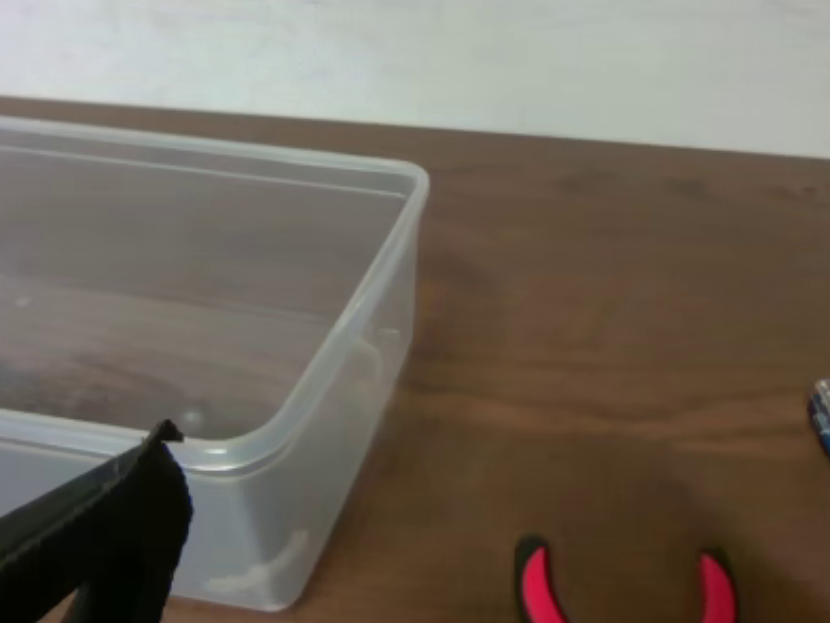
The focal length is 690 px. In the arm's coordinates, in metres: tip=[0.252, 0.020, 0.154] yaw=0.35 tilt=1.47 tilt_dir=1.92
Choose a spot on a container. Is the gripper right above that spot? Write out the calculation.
Container: pixel (106, 280)
Spot straight below the gripper: below the picture
Gap right in the picture ≈ -0.228 m
Gap up in the picture ≈ 0.260 m
Picture right, in the arm's axes = (cos(yaw), sin(yaw)) = (cos(0.35), sin(0.35)) = (0.939, 0.343)
Picture up, in the arm's axes = (-sin(yaw), cos(yaw)) = (-0.343, 0.939)
Move = gap right · picture right + gap up · picture up = -0.228 · (0.939, 0.343) + 0.260 · (-0.343, 0.939) = (-0.303, 0.166) m
Target = tip + move = (0.252, 0.020) + (-0.303, 0.166) = (-0.051, 0.186) m
Length of the move = √((-0.303)² + 0.166²) = 0.345 m
Lined up (within 0.02 m)? 0.345 ≥ 0.02, so no
